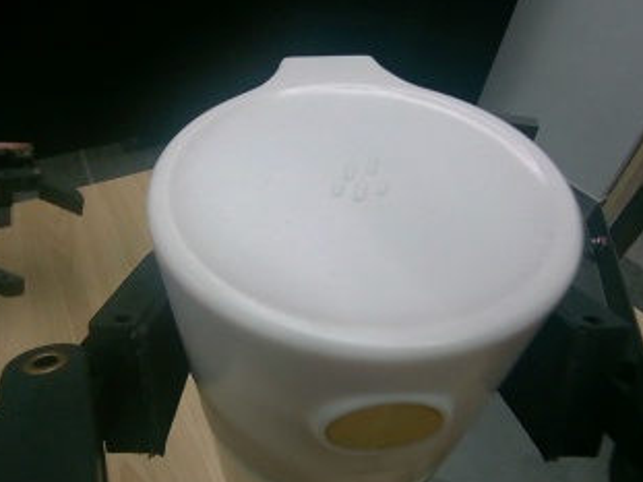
Query: quick check: point (118, 129) or point (598, 338) closer to cam?
Result: point (598, 338)
Query: What depth does the camera see point (522, 102) at in feet? Digits only.
Result: 4.9
Query: What is the distance between point (598, 338) and point (220, 15), measured point to point in feet? Digits only.
Result: 5.0
Query: Can you tell me whether point (220, 15) or point (286, 205) is closer to the camera?
Result: point (286, 205)
